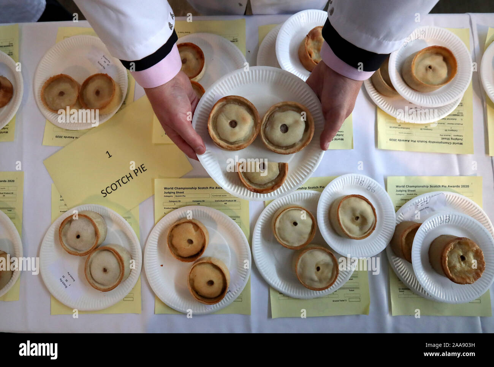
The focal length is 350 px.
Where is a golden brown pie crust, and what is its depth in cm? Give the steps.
Location: (215, 115)
Endpoints: (223, 148), (242, 96)
Span in the image = √((242 - 223)² + (148 - 96)²) = 55 px
Real span ≈ 9.5 cm
Depth = focal length × real span / span in the image = 350 × 9.5 / 55 = 60.5 cm
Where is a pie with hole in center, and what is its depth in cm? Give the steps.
Location: (233, 123)
Endpoints: (229, 150), (237, 95)
Span in the image = √((237 - 229)² + (150 - 95)²) = 56 px
Real span ≈ 9.5 cm
Depth = focal length × real span / span in the image = 350 × 9.5 / 56 = 59.4 cm
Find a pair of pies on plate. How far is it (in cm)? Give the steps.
Location: (271, 131)
Endpoints: (209, 115), (299, 151)
Span in the image = √((299 - 209)² + (151 - 115)²) = 97 px
Real span ≈ 16.7 cm
Depth = focal length × real span / span in the image = 350 × 16.7 / 97 = 60.3 cm
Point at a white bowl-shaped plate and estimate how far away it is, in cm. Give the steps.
Location: (262, 98)
Endpoints: (252, 199), (265, 66)
Span in the image = √((265 - 252)² + (199 - 66)²) = 134 px
Real span ≈ 23.4 cm
Depth = focal length × real span / span in the image = 350 × 23.4 / 134 = 61.1 cm
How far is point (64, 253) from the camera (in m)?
0.724
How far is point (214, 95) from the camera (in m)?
0.612
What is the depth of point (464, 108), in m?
0.757
